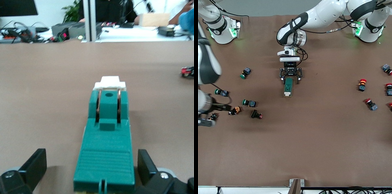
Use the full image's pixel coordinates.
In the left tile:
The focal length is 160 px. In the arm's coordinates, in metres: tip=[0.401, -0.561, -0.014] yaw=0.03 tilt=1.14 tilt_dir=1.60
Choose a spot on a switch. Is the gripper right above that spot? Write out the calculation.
Switch: pixel (106, 133)
Spot straight below the gripper: (91, 158)
Offset right in the picture ≈ 0.017 m
Offset up in the picture ≈ -0.004 m
Picture right, in the arm's axes = (cos(yaw), sin(yaw)) = (cos(0.03), sin(0.03)) = (1.000, 0.030)
Picture up, in the arm's axes = (-sin(yaw), cos(yaw)) = (-0.030, 1.000)
Move = offset right * picture right + offset up * picture up = 0.017 * (1.000, 0.030) + (-0.004) * (-0.030, 1.000) = (0.017, -0.003) m
Goal = tip + move = (0.401, -0.561) + (0.017, -0.003) = (0.418, -0.564) m
Length of the move = sqrt(0.017^2 + (-0.003)^2) = 0.017 m
Lined up (within 0.02 m)? 0.017 < 0.02, so yes
